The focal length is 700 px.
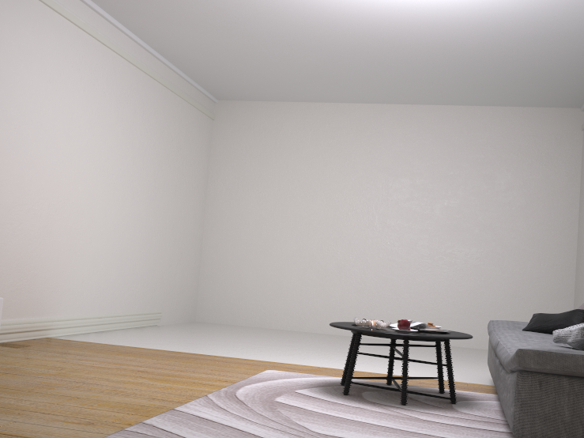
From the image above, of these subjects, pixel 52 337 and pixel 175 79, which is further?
pixel 175 79

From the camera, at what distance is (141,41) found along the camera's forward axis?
25.6 ft

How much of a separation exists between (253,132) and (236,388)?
6.18m

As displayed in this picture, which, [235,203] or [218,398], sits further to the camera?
[235,203]

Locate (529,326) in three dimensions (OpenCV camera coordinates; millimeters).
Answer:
(1795, 808, 5236)

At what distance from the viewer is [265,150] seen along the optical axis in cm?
1001

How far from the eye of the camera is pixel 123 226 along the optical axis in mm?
7746

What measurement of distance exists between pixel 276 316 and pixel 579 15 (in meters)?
5.51

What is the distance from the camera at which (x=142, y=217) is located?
26.9 ft

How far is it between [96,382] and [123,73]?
4.22 meters

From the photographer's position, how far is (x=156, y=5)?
673 centimetres

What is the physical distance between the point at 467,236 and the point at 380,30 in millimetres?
3450

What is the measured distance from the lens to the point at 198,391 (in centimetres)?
419

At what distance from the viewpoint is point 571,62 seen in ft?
24.0

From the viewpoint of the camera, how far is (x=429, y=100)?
927 cm

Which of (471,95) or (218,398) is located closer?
(218,398)

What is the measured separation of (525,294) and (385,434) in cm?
620

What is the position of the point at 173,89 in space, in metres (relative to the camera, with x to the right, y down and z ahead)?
(-1.47, -1.60, 8.76)

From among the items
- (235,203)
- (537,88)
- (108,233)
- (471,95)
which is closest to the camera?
(108,233)

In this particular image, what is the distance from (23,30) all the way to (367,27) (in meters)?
3.13

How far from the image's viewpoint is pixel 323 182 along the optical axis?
32.0ft

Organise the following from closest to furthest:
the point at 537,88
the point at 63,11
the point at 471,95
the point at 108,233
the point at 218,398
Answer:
the point at 218,398 < the point at 63,11 < the point at 108,233 < the point at 537,88 < the point at 471,95

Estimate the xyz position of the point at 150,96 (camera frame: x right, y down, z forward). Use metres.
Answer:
(-1.65, -1.43, 8.22)
